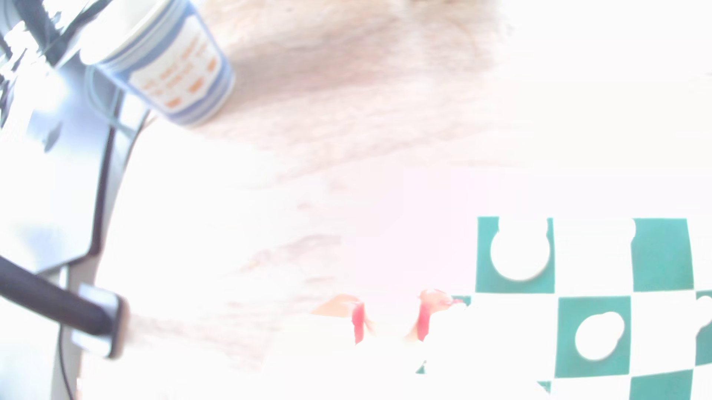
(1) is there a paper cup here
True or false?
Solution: True.
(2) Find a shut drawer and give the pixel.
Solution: This photo doesn't show any shut drawer.
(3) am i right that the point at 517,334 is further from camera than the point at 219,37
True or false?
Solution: False.
